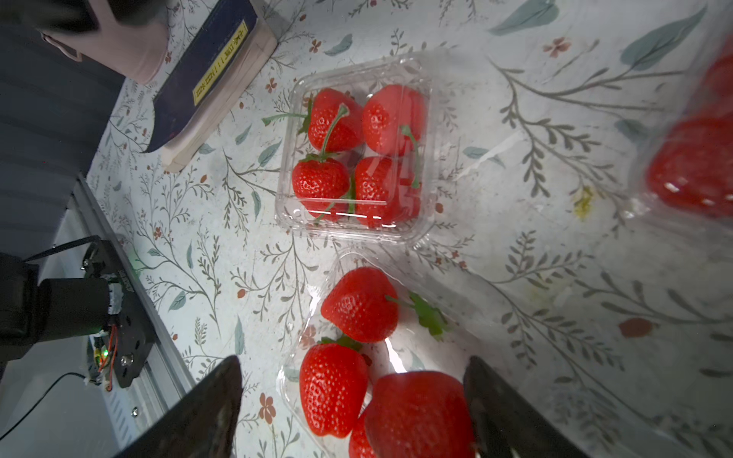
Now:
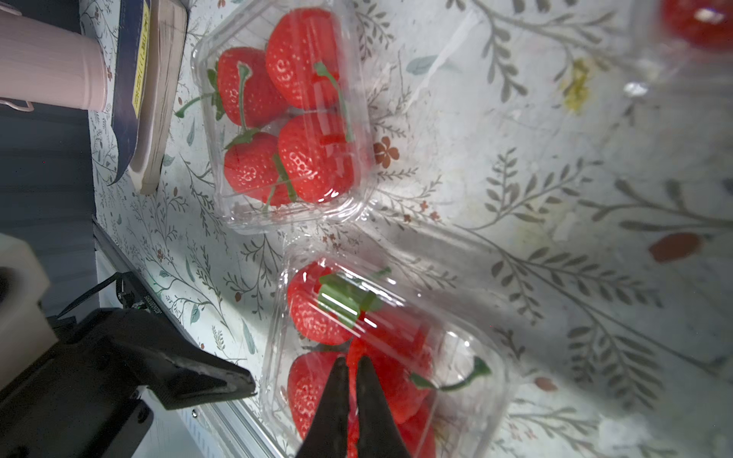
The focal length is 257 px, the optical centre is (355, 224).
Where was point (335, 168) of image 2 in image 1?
[405, 204]
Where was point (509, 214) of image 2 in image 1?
[523, 277]
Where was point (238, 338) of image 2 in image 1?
[226, 335]
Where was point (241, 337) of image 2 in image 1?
[229, 335]
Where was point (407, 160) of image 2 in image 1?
[449, 216]
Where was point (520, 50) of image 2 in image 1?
[549, 167]
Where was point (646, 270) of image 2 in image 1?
[616, 340]
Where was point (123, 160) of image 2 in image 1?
[160, 135]
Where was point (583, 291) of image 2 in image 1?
[570, 348]
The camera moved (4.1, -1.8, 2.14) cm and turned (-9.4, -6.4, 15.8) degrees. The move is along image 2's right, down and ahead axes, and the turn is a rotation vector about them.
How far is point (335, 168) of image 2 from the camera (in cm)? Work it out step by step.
Same point in image 1: (405, 204)
Lens distortion: small
Without the rotation = (405, 204) rotated by (9.4, 6.4, -15.8) degrees = (423, 142)
Shift in x = 423 - 335 = 88 px
Pixels from centre = 423 - 355 = 68 px
Depth = (focal length * move right - pixels from centre * move ahead) / shift = (257 * 4.1 - 68 * 2.14) / 88 = (1053.7 - 145.52) / 88 = 908.18 / 88 = 10.3 cm
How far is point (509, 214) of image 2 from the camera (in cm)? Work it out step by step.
Same point in image 1: (523, 277)
Lens distortion: small
Without the rotation = (523, 277) rotated by (9.4, 6.4, -15.8) degrees = (569, 182)
Shift in x = 569 - 509 = 60 px
Pixels from centre = 569 - 355 = 214 px
Depth = (focal length * move right - pixels from centre * move ahead) / shift = (257 * 4.1 - 214 * 2.14) / 60 = (1053.7 - 457.96) / 60 = 595.74 / 60 = 9.9 cm
